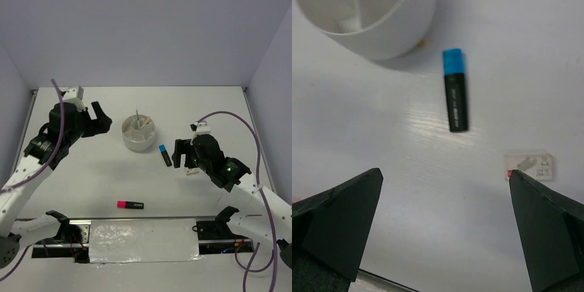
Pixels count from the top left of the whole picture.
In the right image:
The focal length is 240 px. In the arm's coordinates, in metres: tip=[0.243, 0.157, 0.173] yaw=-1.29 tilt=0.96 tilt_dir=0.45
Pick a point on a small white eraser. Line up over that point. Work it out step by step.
Small white eraser: pixel (528, 166)
Spot straight below the gripper: (479, 167)
Gap right in the picture ≈ 0.060 m
Gap up in the picture ≈ 0.002 m
Picture right, in the arm's axes = (cos(yaw), sin(yaw)) = (cos(-1.29), sin(-1.29)) = (0.277, -0.961)
Picture up, in the arm's axes = (-sin(yaw), cos(yaw)) = (0.961, 0.277)
Move = gap right × picture right + gap up × picture up = 0.060 × (0.277, -0.961) + 0.002 × (0.961, 0.277) = (0.019, -0.057) m
Goal = tip + move = (0.243, 0.157) + (0.019, -0.057) = (0.262, 0.100) m
Distance to move = √(0.019² + (-0.057)²) = 0.060 m
Lined up already (within 0.02 m)? 0.060 ≥ 0.02, so no
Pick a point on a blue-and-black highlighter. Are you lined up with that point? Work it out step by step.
Blue-and-black highlighter: pixel (455, 90)
Spot straight below the gripper: (479, 167)
Gap right in the picture ≈ -0.027 m
Gap up in the picture ≈ 0.096 m
Picture right, in the arm's axes = (cos(yaw), sin(yaw)) = (cos(-1.29), sin(-1.29)) = (0.277, -0.961)
Picture up, in the arm's axes = (-sin(yaw), cos(yaw)) = (0.961, 0.277)
Move = gap right × picture right + gap up × picture up = -0.027 × (0.277, -0.961) + 0.096 × (0.961, 0.277) = (0.085, 0.053) m
Goal = tip + move = (0.243, 0.157) + (0.085, 0.053) = (0.328, 0.210) m
Distance to move = √(0.085² + 0.053²) = 0.100 m
Lined up (within 0.02 m)? 0.100 ≥ 0.02, so no
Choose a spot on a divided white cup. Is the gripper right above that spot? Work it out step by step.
Divided white cup: pixel (375, 30)
Spot straight below the gripper: (479, 167)
Gap right in the picture ≈ -0.093 m
Gap up in the picture ≈ 0.142 m
Picture right, in the arm's axes = (cos(yaw), sin(yaw)) = (cos(-1.29), sin(-1.29)) = (0.277, -0.961)
Picture up, in the arm's axes = (-sin(yaw), cos(yaw)) = (0.961, 0.277)
Move = gap right × picture right + gap up × picture up = -0.093 × (0.277, -0.961) + 0.142 × (0.961, 0.277) = (0.111, 0.129) m
Goal = tip + move = (0.243, 0.157) + (0.111, 0.129) = (0.354, 0.286) m
Distance to move = √(0.111² + 0.129²) = 0.170 m
Lined up (within 0.02 m)? 0.170 ≥ 0.02, so no
